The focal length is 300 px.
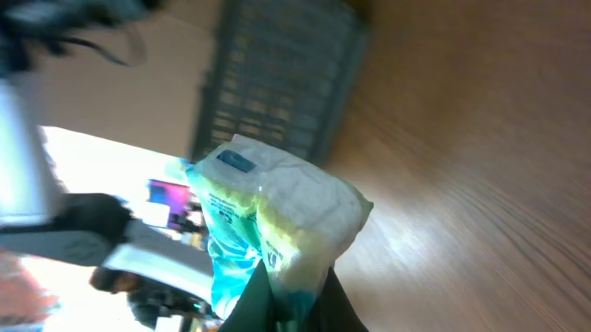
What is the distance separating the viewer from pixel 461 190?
32.2 cm

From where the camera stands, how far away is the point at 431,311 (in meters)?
0.324

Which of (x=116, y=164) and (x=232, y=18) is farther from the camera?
(x=116, y=164)

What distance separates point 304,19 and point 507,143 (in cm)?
39.5

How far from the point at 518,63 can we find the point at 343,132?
33.4 cm

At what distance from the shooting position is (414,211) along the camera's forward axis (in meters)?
0.380

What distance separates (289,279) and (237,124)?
52.8 centimetres

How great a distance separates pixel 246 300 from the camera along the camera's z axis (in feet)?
0.220

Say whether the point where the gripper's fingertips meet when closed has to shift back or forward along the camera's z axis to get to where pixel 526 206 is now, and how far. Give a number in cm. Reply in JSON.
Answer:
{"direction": "forward", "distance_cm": 16.3}

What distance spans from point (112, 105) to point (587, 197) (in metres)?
0.966

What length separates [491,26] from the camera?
0.330 m

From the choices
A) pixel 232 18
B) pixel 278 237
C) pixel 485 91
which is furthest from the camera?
pixel 232 18

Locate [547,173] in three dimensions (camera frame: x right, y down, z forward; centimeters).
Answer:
(21.4, 0.8, 24.9)

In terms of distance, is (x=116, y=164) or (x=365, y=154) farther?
(x=116, y=164)

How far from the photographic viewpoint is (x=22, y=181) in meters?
0.353

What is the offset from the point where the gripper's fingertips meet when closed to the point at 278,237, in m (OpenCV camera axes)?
(-0.003, -0.017, -0.022)

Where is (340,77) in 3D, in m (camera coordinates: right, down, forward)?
(0.095, -0.174, 0.600)

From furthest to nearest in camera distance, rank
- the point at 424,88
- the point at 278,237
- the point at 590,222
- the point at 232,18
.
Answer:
the point at 232,18 > the point at 424,88 > the point at 590,222 > the point at 278,237

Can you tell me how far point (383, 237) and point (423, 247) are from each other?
0.076 meters

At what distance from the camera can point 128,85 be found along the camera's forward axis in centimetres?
82.1

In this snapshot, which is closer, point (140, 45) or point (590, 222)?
point (590, 222)

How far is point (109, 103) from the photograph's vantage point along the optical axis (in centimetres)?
82.7

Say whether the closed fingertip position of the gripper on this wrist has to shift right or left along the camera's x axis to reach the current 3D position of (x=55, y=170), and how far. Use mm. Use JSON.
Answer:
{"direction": "left", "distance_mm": 302}

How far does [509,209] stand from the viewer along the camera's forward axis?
0.271 m

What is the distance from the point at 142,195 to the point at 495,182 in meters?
2.770

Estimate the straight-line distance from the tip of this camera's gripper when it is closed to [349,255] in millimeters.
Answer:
425

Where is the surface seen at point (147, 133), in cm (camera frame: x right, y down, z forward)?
(-43.2, -9.4, 88.7)
